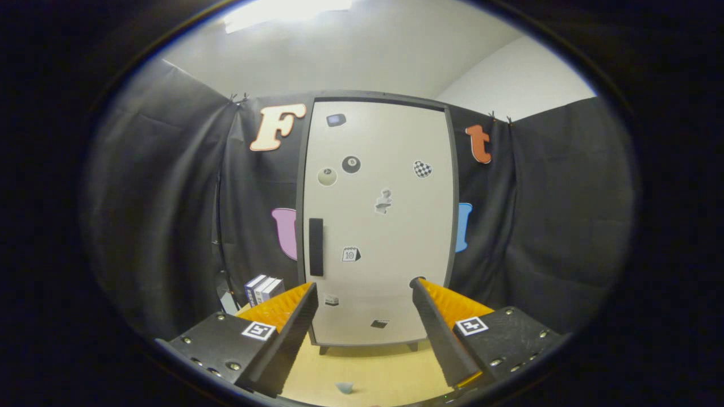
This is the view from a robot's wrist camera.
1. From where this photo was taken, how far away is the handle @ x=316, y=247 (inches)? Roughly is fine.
Looks like 15 inches.
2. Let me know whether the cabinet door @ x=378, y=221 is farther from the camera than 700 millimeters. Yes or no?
No.
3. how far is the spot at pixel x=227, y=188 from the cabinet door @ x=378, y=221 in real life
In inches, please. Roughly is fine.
My estimate is 33 inches.
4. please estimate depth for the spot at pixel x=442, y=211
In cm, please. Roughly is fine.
The spot at pixel x=442, y=211 sits about 40 centimeters away.
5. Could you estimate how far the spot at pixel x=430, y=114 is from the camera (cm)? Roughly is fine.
41 centimeters or so.
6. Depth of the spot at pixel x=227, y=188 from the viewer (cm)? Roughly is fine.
I'd say 79 centimeters.
